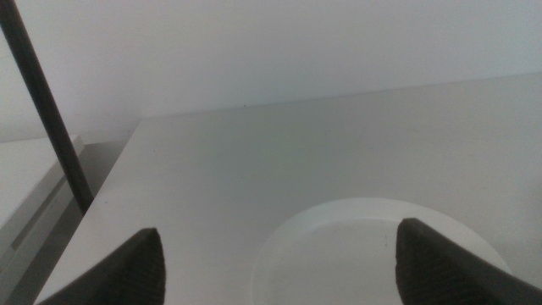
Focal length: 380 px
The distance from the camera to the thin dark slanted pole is 40.0 cm.
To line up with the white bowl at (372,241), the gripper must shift right.
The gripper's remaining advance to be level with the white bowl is 18.2 cm.
